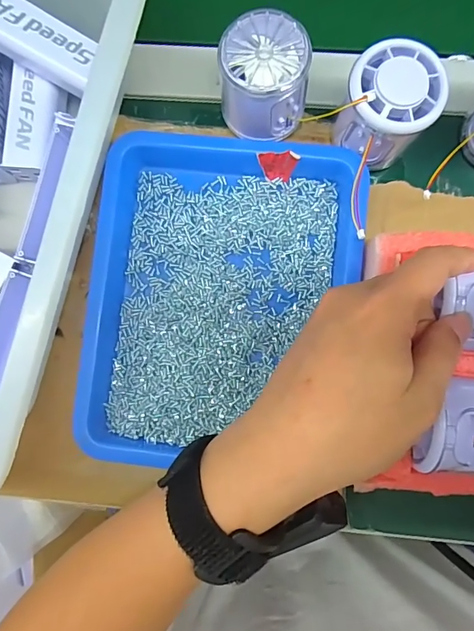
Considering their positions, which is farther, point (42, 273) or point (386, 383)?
point (42, 273)

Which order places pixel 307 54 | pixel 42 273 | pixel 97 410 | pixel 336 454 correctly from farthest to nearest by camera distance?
1. pixel 97 410
2. pixel 307 54
3. pixel 42 273
4. pixel 336 454

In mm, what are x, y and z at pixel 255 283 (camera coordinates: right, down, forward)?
(13, -23, 293)

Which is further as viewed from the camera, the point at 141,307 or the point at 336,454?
the point at 141,307

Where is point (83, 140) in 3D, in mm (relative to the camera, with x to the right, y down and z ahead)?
(-81, -92, 222)

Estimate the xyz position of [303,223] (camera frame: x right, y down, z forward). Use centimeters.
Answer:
(4.6, -6.4, 28.9)

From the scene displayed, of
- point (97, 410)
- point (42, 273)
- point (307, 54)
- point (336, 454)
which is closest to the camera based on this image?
point (336, 454)

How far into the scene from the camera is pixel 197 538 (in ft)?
0.595

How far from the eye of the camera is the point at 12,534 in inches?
23.23

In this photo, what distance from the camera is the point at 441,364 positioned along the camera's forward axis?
19.2 cm

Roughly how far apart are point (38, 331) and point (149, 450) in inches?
4.38

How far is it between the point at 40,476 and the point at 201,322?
166 millimetres

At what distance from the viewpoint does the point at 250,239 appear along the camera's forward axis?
0.294m

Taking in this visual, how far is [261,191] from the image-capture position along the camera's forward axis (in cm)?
29.4

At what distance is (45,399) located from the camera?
30.1cm

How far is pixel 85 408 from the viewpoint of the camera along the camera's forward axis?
275 mm

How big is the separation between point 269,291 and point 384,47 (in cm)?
16.1

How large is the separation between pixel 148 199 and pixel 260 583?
30.0cm

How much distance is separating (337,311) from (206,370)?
0.120m

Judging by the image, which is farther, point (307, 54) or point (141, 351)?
point (141, 351)

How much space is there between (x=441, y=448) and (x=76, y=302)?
0.248m

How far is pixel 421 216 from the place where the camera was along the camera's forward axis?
29.4 centimetres

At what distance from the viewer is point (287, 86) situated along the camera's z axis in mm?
253
